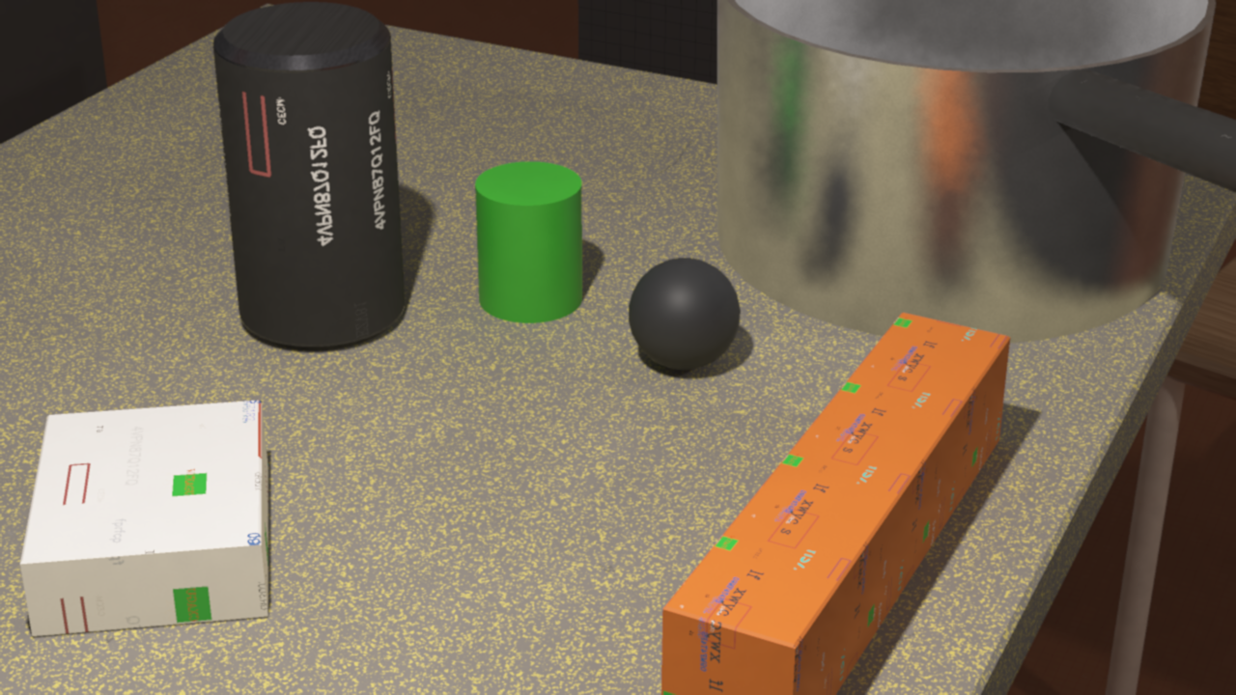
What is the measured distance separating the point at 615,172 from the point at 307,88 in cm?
23.6

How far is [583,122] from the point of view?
0.998m

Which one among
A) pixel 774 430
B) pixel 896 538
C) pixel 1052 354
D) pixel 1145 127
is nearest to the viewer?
pixel 896 538

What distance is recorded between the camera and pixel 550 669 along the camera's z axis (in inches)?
24.44

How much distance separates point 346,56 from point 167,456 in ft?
0.542

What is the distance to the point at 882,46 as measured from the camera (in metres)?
0.942

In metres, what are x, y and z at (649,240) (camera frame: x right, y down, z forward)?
(0.014, -0.046, 0.882)

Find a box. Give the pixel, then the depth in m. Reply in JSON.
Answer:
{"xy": [149, 519], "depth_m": 0.640}

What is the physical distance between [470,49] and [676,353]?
0.373 m

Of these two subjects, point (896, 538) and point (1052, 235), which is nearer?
point (896, 538)

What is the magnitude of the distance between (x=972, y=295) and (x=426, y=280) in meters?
0.225

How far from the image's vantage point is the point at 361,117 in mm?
754

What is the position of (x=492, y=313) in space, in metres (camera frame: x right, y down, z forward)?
(-0.050, -0.014, 0.820)

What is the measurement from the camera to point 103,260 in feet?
2.833

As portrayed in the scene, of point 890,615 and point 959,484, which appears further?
point 959,484

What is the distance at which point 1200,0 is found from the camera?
829 mm

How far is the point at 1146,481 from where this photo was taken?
185.3 cm

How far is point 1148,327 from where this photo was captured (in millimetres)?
814

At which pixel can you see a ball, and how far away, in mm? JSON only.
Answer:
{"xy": [684, 314], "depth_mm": 756}
